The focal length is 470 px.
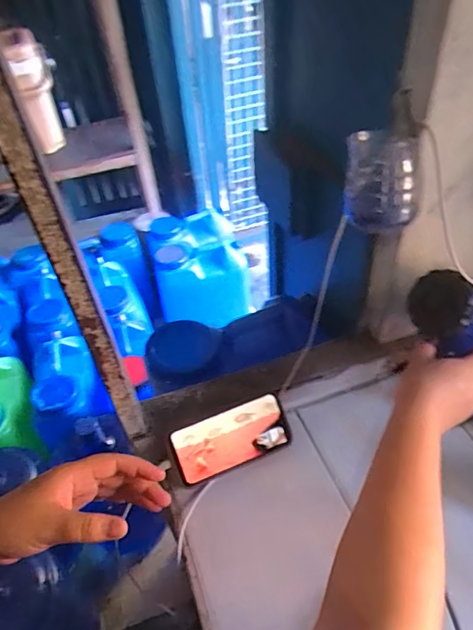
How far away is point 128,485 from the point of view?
1.331 feet

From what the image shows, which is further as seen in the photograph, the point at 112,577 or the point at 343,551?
the point at 112,577

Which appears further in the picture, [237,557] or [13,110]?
[237,557]

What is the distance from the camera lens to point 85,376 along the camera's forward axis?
1.255 metres

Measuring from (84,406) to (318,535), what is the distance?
79.2 cm

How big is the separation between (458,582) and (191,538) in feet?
0.954

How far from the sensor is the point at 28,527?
34.5cm

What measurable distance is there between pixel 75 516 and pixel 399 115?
46.2 cm

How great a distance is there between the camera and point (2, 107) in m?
0.299

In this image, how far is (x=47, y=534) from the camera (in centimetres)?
34.1

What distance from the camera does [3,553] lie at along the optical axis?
348 mm

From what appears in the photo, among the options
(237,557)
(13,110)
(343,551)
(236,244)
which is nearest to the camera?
(13,110)

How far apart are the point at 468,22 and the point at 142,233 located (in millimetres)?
1436

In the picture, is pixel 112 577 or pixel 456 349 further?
pixel 112 577

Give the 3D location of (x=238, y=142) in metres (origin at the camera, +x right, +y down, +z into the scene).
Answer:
(0.008, -0.649, 1.762)

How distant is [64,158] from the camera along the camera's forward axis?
1.564m

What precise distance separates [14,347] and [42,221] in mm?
1089

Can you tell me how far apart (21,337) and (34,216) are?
1.073 meters

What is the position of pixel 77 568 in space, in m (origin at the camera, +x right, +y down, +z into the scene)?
(-0.426, 0.677, 1.252)

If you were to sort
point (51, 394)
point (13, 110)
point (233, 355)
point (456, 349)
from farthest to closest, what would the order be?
point (51, 394)
point (233, 355)
point (456, 349)
point (13, 110)

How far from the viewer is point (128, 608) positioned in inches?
45.67

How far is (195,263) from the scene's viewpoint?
5.002 feet

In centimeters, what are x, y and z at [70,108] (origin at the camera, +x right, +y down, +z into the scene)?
(-61.9, -77.0, 174.3)
